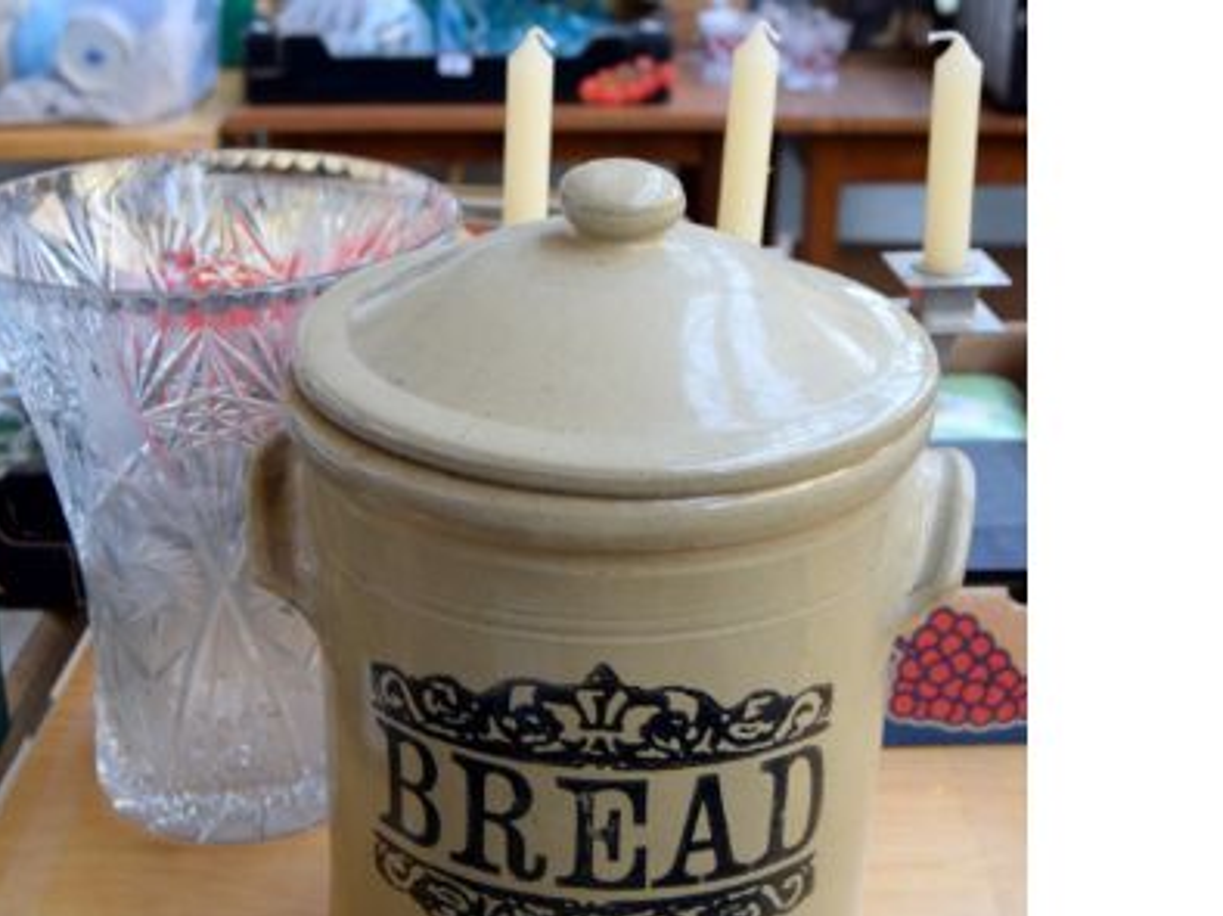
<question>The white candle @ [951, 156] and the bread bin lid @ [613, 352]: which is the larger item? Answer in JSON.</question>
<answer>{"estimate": "bread bin lid"}</answer>
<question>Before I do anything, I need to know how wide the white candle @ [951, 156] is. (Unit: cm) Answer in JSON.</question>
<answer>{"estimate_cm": 1.9}</answer>
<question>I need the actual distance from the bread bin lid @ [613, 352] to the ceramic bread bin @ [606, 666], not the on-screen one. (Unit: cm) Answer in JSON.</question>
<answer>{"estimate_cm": 11.5}</answer>
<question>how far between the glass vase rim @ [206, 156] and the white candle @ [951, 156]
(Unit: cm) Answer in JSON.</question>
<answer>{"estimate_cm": 36.7}</answer>
